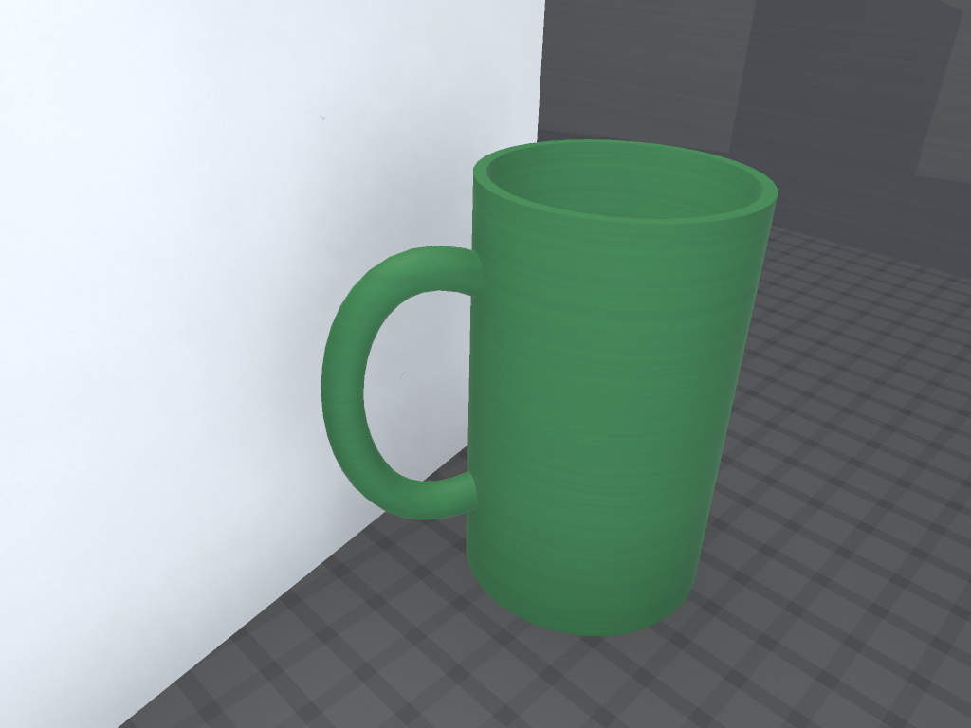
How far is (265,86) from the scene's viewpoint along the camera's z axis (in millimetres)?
154

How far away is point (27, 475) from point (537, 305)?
0.326ft

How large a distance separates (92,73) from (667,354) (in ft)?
0.378

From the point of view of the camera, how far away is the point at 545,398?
168 millimetres

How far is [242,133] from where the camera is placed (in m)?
0.153

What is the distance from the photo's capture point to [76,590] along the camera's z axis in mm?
152

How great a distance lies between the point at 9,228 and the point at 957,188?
490mm

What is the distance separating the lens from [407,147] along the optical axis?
19.6 cm

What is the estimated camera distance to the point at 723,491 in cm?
25.1

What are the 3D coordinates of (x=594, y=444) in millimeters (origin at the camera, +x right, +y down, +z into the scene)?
(24, 18, 169)

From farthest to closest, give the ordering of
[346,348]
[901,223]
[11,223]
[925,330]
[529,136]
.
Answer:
[901,223]
[925,330]
[529,136]
[346,348]
[11,223]

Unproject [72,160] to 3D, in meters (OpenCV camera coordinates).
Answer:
(-0.067, -0.033, 0.127)

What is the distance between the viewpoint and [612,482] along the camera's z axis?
174 mm

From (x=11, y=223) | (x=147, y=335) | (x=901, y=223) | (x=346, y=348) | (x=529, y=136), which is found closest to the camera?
(x=11, y=223)

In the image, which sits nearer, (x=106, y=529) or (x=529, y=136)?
(x=106, y=529)

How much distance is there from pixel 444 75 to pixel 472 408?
0.086 meters

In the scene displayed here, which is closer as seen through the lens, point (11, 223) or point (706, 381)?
point (11, 223)

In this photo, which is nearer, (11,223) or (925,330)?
(11,223)

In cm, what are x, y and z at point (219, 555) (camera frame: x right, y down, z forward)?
(-6.3, 4.5, 18.3)

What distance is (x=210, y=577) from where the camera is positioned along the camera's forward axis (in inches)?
7.19

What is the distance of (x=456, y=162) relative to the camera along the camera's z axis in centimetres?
21.5

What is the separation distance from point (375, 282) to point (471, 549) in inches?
3.37

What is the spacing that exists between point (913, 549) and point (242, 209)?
209 mm
